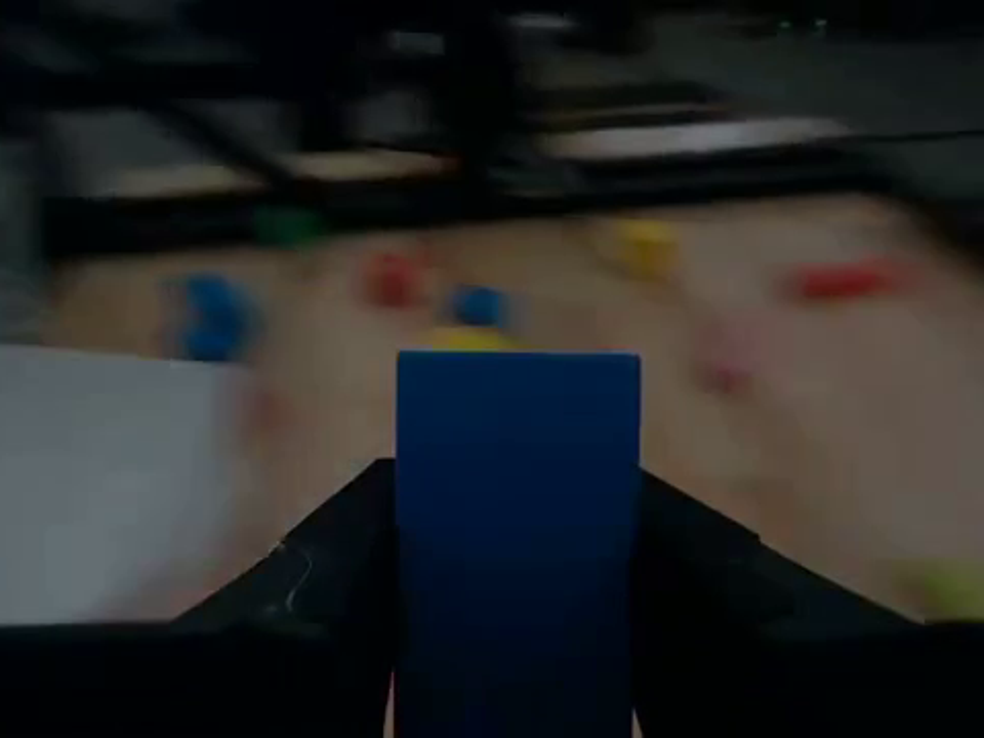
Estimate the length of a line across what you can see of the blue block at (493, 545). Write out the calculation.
Real span ≈ 3.0 cm
Opposite edges: (398, 545), (632, 545)
Apparent span = 632 - 398 = 234 px
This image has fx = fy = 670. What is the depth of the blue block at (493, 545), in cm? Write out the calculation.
Distance = focal length · real span / apparent span = 670 · 3.0 / 234 = 8.6 cm
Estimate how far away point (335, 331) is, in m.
0.47
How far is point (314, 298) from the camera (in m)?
0.51
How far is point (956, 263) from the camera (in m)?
0.51
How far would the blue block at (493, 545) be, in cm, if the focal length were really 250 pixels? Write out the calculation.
Distance = focal length · real span / apparent span = 250 · 3.0 / 234 = 3.2 cm
